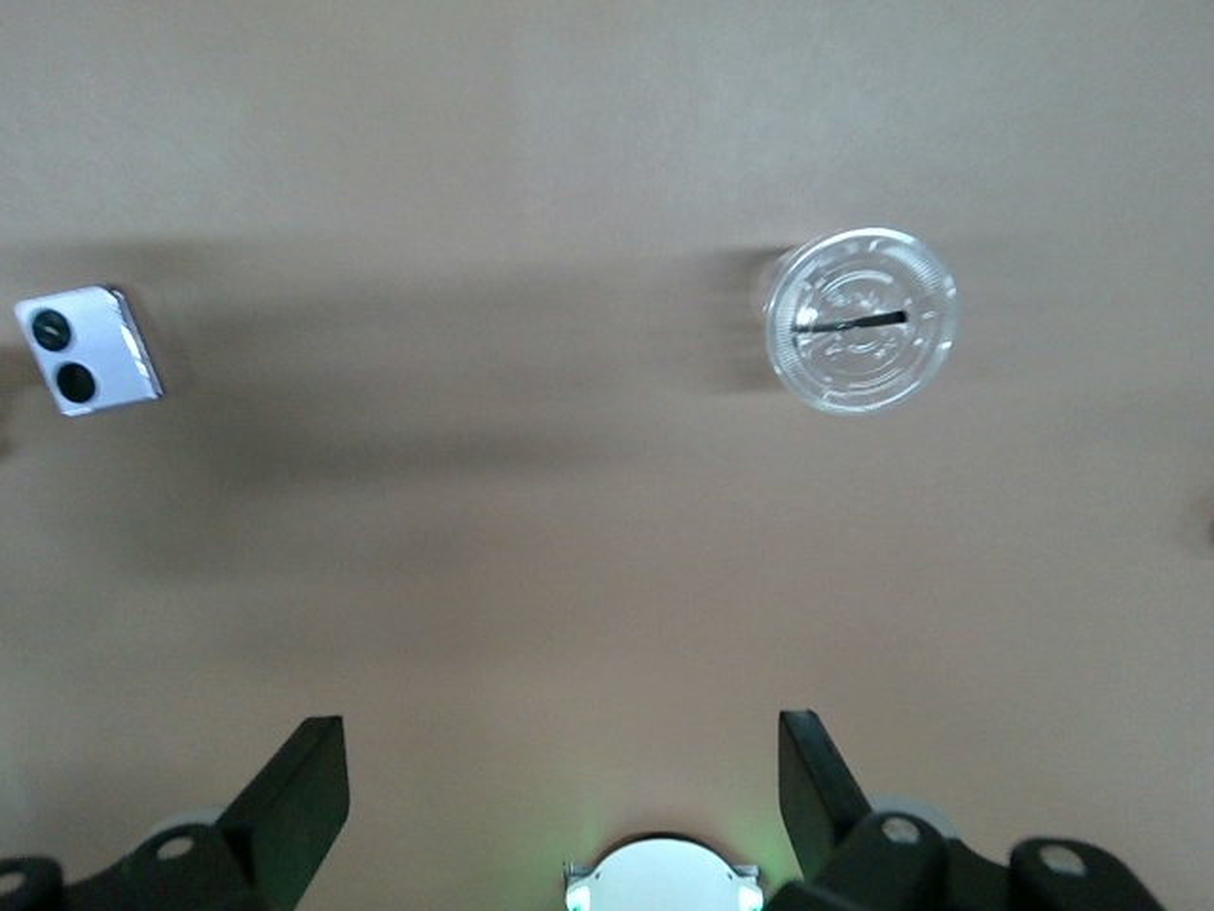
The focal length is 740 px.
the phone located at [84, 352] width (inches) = 3.1
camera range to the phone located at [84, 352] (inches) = 20.9
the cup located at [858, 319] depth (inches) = 15.1
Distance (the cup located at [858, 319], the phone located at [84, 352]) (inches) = 21.0
